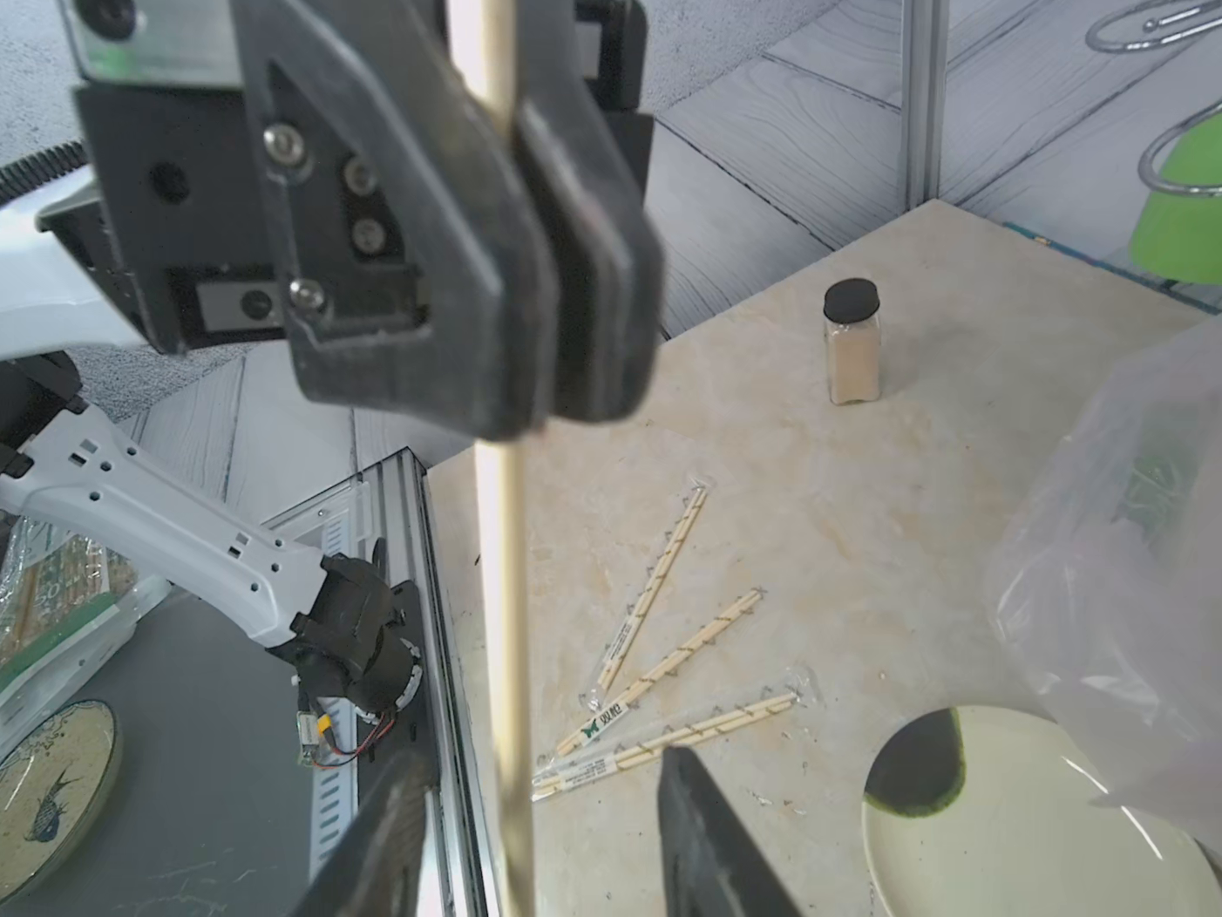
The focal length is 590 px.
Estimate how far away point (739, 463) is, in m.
0.551
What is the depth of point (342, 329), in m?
0.096
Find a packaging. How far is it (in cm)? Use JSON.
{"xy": [1192, 587], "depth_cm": 19.4}
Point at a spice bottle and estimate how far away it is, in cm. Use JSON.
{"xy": [849, 301], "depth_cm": 49.6}
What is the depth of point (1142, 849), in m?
0.299
